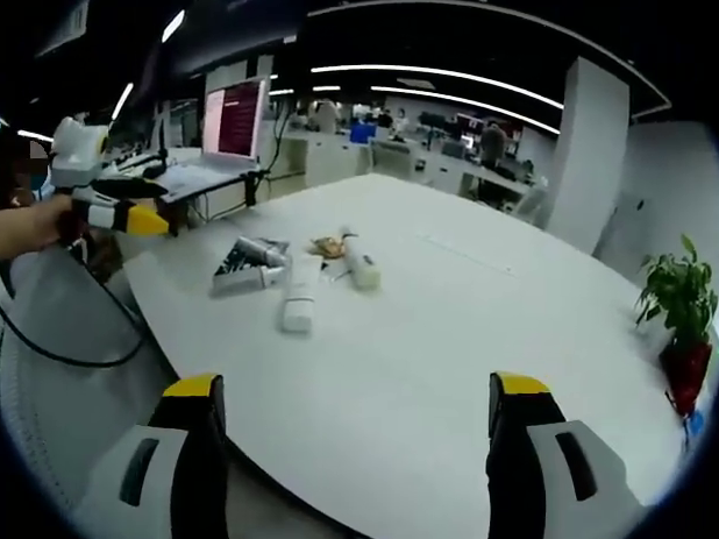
Question: What's the camera's distance to the point at (272, 378) in millimeters?
Answer: 254

Question: the camera and the point at (142, 262) less than 620 millimetres apart? True or false?
Answer: True.

Question: Can you tell how far the point at (248, 413) is from the camera in millimeters?
Answer: 211

Question: Please compare the point at (539, 272) and the point at (233, 396) and say which is nearer to the camera.
Answer: point at (233, 396)

